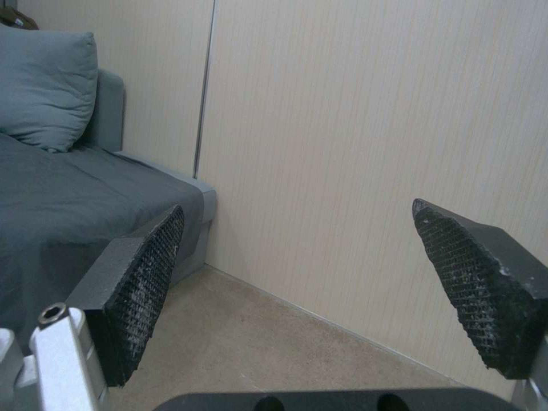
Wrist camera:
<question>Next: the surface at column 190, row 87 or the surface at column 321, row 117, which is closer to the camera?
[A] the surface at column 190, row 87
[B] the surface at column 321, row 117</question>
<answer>[B] the surface at column 321, row 117</answer>
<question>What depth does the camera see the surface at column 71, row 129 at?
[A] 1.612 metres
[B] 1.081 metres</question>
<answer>[B] 1.081 metres</answer>
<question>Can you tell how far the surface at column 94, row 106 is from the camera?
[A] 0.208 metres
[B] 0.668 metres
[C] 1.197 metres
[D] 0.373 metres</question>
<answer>[C] 1.197 metres</answer>
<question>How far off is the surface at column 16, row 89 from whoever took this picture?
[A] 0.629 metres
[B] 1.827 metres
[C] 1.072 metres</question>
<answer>[C] 1.072 metres</answer>
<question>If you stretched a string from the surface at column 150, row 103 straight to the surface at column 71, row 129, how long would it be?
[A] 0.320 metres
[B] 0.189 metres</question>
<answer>[A] 0.320 metres</answer>
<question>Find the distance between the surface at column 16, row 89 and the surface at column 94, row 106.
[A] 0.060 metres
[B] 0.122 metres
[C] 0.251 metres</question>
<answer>[C] 0.251 metres</answer>
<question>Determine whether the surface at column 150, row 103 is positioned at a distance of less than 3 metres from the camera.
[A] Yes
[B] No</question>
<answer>[A] Yes</answer>
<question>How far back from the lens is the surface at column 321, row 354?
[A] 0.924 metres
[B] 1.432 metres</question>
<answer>[A] 0.924 metres</answer>
